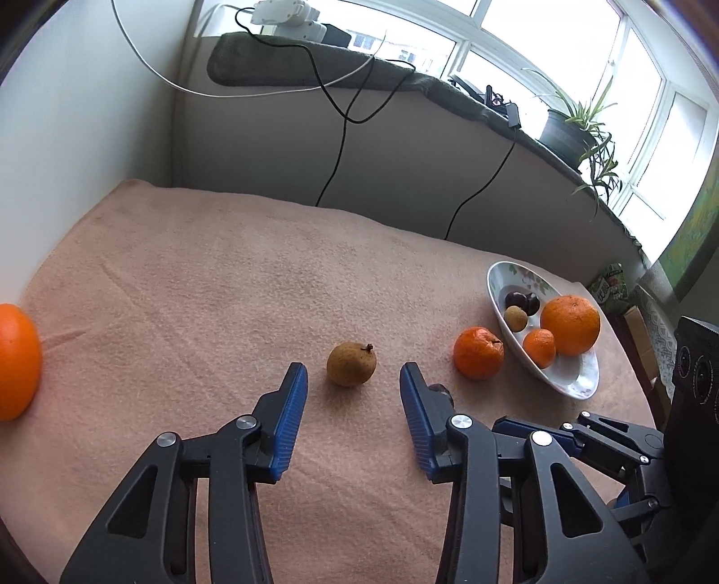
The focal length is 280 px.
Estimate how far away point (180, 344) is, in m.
0.144
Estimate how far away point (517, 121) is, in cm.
33.5
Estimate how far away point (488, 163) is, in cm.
39.6
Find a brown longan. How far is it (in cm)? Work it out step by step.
Location: (352, 364)
Edge pixels: (326, 362), (375, 367)
Apparent size = √((375 - 326)² + (367 - 362)²) = 49 px
True size ≈ 2.9 cm
Depth = focal length · true size / apparent size = 280 · 2.9 / 49 = 16.6 cm
